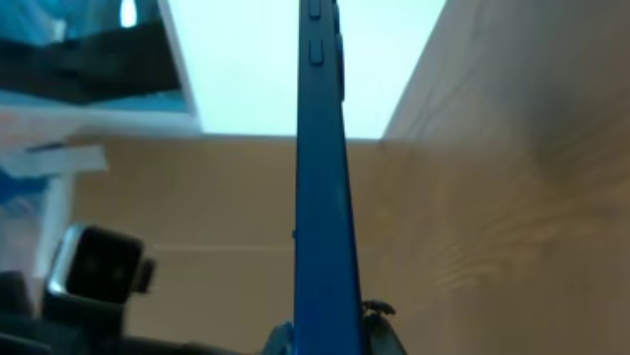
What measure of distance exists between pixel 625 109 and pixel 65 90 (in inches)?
36.82

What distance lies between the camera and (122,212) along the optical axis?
3.344 ft

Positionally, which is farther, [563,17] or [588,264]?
[563,17]

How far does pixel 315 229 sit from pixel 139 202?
99.3 cm

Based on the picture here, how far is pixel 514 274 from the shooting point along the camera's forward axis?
459mm

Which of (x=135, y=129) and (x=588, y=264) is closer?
(x=588, y=264)

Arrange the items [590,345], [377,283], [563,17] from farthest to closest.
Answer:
[377,283]
[563,17]
[590,345]

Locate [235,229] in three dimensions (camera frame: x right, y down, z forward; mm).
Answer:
(-147, 95, 1018)

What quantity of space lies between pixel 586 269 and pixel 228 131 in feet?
2.67

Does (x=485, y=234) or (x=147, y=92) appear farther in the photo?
(x=147, y=92)

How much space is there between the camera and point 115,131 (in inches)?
41.46

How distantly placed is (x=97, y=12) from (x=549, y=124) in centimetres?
64.8

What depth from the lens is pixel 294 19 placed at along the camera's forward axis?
2.387 feet

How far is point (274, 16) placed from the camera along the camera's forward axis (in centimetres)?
72.6

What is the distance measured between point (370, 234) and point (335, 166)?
94.4 cm

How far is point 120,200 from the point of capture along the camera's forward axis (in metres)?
1.02

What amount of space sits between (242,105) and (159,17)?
9.41 inches

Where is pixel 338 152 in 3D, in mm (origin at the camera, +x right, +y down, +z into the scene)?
(4, -5, 101)

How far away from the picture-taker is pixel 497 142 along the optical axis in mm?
504

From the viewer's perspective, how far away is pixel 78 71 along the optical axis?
933 mm

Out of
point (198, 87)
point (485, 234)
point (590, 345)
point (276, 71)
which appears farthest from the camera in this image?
point (198, 87)

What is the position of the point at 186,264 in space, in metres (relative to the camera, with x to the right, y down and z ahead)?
(-0.233, 0.157, 0.998)

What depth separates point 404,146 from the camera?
86.2 centimetres
